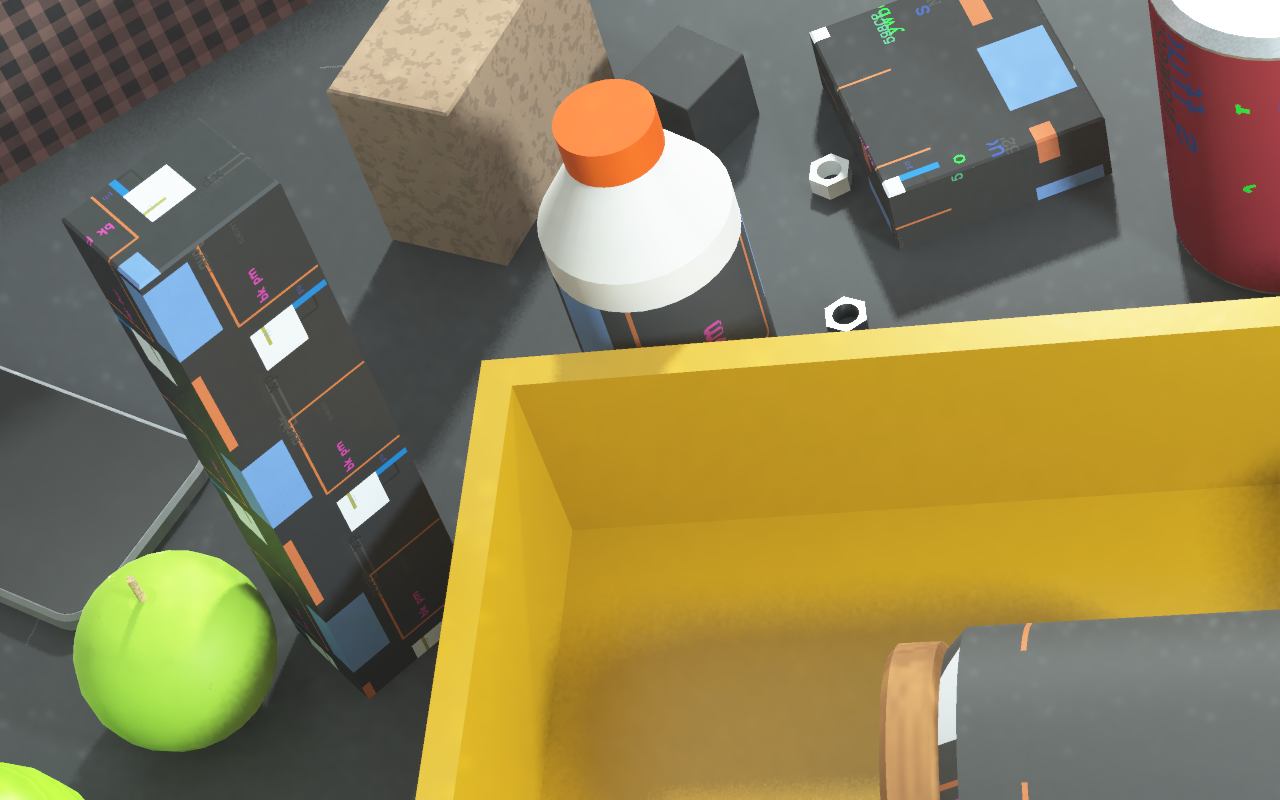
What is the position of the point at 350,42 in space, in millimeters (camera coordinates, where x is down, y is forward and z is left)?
(-131, 1021, 106)

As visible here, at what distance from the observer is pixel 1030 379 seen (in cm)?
77.7

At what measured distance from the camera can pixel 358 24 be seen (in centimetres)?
102.6

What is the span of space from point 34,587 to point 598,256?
22.3cm

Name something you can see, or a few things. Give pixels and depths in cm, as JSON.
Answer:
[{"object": "nut", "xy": [827, 169], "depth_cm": 92.3}]

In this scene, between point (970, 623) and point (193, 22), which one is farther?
point (193, 22)

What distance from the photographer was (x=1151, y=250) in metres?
0.874

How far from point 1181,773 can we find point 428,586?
253mm

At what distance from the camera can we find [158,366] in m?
0.741

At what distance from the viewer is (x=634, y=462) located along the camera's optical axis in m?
0.823

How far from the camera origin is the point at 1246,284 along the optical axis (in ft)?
2.786

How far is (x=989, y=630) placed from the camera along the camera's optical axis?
709mm

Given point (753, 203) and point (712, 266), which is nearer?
point (712, 266)

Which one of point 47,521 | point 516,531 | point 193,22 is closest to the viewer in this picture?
point 516,531

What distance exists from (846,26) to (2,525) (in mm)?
322

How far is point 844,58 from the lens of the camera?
0.920 metres

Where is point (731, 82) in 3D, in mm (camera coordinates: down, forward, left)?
(-106, 930, -31)

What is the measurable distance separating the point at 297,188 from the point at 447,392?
4.70 inches
